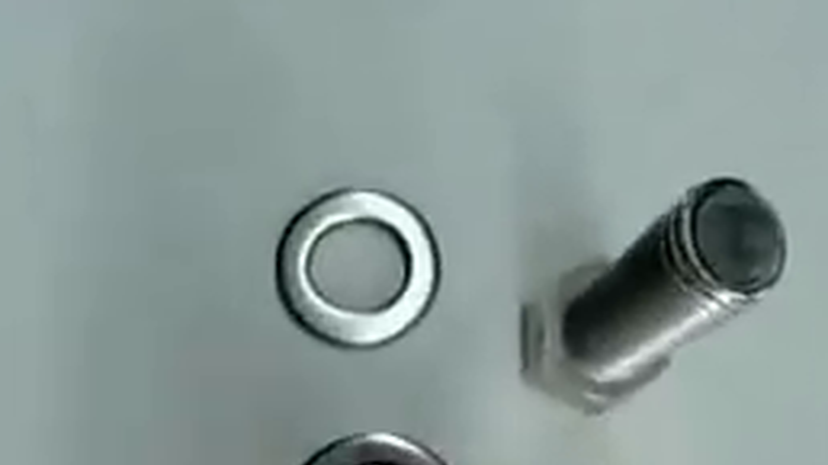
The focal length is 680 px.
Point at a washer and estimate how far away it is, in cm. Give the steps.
Location: (354, 206)
Endpoints: (277, 269), (438, 269)
Size in pixels = 438 - 277 = 161 px
Actual size ~ 3.6 cm
Distance from the camera = focal length * actual size / size in pixels = 680 * 3.6 / 161 = 15.2 cm
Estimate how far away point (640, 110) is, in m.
0.170
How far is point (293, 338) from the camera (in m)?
0.148
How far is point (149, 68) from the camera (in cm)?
17.7
